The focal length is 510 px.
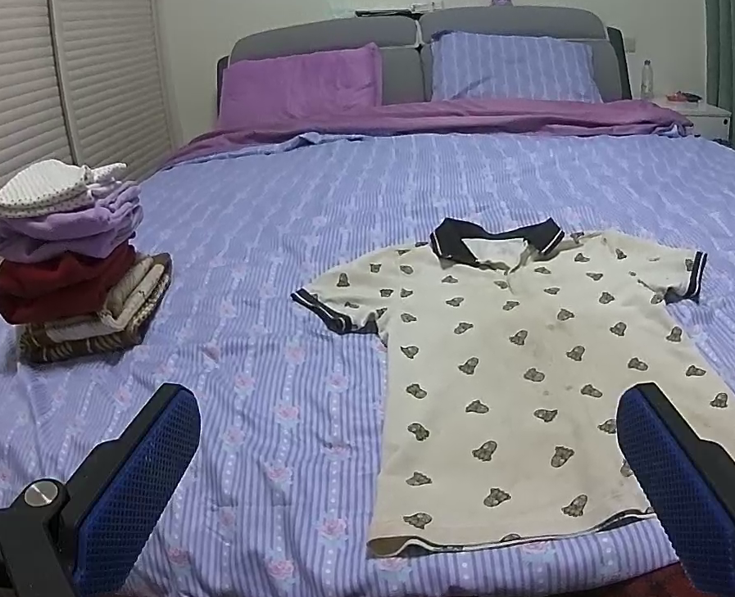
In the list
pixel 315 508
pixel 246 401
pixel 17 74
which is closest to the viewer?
pixel 315 508

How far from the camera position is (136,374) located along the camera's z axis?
57.6cm

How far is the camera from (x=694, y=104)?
82.69 inches

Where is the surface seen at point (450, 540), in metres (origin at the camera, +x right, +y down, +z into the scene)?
(0.060, 0.189, 0.357)

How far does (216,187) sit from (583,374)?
972mm

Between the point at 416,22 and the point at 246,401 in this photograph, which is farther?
the point at 416,22

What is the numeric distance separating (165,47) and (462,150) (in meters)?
2.128

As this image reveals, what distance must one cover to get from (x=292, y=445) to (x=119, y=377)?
263mm

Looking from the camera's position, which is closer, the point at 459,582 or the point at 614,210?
the point at 459,582

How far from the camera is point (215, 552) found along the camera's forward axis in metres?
0.390

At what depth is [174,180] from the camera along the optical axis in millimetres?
1326

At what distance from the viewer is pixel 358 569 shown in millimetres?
357

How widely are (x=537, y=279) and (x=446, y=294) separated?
0.122 meters

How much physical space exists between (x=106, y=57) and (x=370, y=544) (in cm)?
235.0

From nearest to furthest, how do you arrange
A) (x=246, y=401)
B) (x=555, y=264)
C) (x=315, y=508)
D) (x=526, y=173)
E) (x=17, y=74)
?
(x=315, y=508)
(x=246, y=401)
(x=555, y=264)
(x=526, y=173)
(x=17, y=74)

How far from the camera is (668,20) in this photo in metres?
2.010

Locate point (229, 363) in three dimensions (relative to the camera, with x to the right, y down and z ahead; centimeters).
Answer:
(-16.3, 7.8, 57.9)

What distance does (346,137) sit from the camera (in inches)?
56.33

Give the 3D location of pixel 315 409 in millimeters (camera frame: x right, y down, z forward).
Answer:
(-53, 114, 506)

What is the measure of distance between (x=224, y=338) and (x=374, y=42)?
74.46 inches

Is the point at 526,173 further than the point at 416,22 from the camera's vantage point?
No

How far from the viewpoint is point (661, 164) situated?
95.7 cm

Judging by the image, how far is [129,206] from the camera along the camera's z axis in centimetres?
62.5
